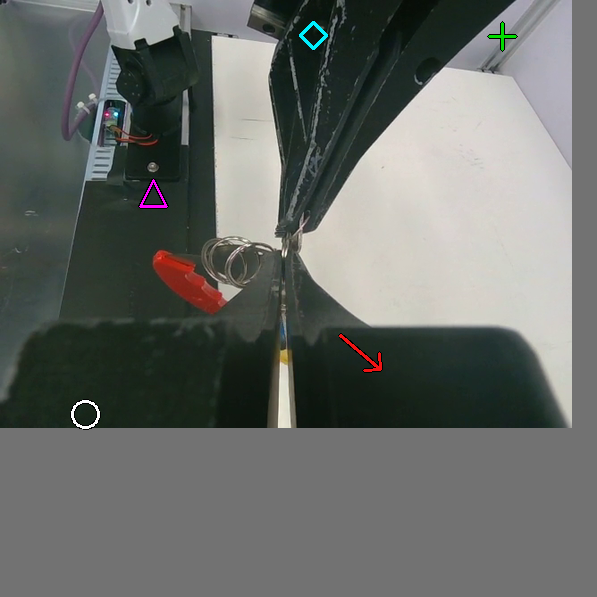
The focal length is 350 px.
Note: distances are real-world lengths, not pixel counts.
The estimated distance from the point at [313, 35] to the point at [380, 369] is 14.5 centimeters.
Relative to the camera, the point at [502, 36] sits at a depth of 82.7 centimeters.
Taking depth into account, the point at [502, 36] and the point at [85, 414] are 106.1 centimeters apart.
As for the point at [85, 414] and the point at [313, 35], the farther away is the point at [313, 35].
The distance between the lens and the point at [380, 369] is 3.1 centimeters.
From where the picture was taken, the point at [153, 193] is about 45.4 centimeters away.
